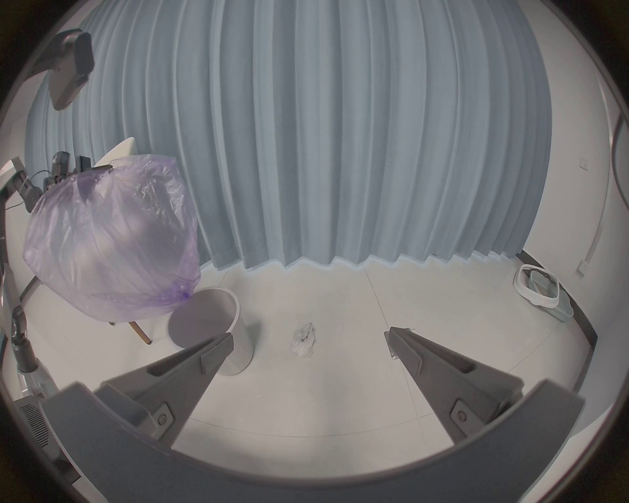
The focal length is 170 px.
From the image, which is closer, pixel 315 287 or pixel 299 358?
pixel 299 358

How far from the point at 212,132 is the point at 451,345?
1.369 metres

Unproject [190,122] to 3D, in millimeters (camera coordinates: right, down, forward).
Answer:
(-536, -562, 521)

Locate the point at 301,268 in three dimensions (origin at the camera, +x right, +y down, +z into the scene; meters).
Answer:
(-0.064, 0.093, 0.952)

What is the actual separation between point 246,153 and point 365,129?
0.516 metres

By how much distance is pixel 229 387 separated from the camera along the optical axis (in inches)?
16.72

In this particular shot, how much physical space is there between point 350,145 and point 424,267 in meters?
0.793

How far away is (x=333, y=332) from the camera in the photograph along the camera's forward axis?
611mm

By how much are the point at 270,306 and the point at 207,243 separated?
483mm

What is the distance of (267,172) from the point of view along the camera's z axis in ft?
2.320

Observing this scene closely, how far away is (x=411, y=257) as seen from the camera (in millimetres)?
976

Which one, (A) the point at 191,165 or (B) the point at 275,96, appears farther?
(A) the point at 191,165

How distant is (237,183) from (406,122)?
793 mm

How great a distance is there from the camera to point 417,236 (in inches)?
34.20

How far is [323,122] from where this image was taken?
1.838ft

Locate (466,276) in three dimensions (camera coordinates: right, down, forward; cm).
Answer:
(93.6, 15.2, 80.6)

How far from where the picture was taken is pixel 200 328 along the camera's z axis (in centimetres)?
49.6

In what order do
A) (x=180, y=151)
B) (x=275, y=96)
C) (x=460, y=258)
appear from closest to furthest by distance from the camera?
(x=275, y=96) < (x=180, y=151) < (x=460, y=258)

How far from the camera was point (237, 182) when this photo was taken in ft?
2.240

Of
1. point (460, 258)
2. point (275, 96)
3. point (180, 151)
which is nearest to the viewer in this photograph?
point (275, 96)

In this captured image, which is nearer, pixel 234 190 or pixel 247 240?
pixel 234 190

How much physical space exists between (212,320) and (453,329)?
3.158 ft

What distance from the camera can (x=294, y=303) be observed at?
0.739 metres
